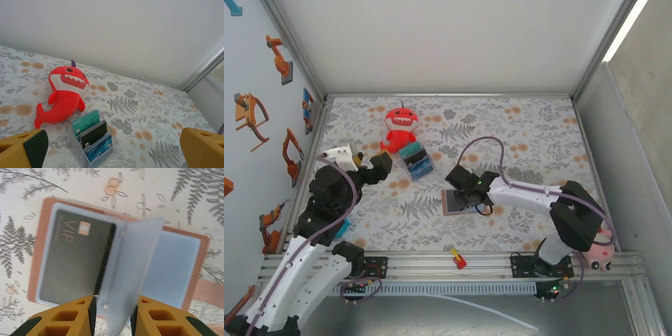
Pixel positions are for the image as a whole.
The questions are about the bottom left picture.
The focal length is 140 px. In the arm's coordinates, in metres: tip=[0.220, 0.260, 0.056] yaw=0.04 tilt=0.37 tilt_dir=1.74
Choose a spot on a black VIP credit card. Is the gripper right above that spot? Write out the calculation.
Black VIP credit card: pixel (75, 262)
Going straight down, the gripper lands at: (114, 284)
Gap right in the picture ≈ -0.036 m
Gap up in the picture ≈ 0.021 m
Picture right, in the arm's axes = (cos(yaw), sin(yaw)) = (cos(0.04), sin(0.04)) = (0.999, 0.040)
Picture up, in the arm's axes = (-sin(yaw), cos(yaw)) = (-0.040, 0.999)
Move = gap right × picture right + gap up × picture up = -0.036 × (0.999, 0.040) + 0.021 × (-0.040, 0.999) = (-0.037, 0.020) m
Goal = tip + move = (0.220, 0.260) + (-0.037, 0.020) = (0.183, 0.280) m
Distance to move = √((-0.037)² + 0.020²) = 0.042 m
Lined up (within 0.02 m)? 0.042 ≥ 0.02, so no
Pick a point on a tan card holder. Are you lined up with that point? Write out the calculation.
Tan card holder: pixel (35, 255)
Going straight down, the gripper lands at: (114, 284)
Gap right in the picture ≈ -0.078 m
Gap up in the picture ≈ 0.027 m
Picture right, in the arm's axes = (cos(yaw), sin(yaw)) = (cos(0.04), sin(0.04)) = (0.999, 0.040)
Picture up, in the arm's axes = (-sin(yaw), cos(yaw)) = (-0.040, 0.999)
Move = gap right × picture right + gap up × picture up = -0.078 × (0.999, 0.040) + 0.027 × (-0.040, 0.999) = (-0.079, 0.024) m
Goal = tip + move = (0.220, 0.260) + (-0.079, 0.024) = (0.141, 0.284) m
Distance to move = √((-0.079)² + 0.024²) = 0.083 m
Lined up (within 0.02 m)? 0.083 ≥ 0.02, so no
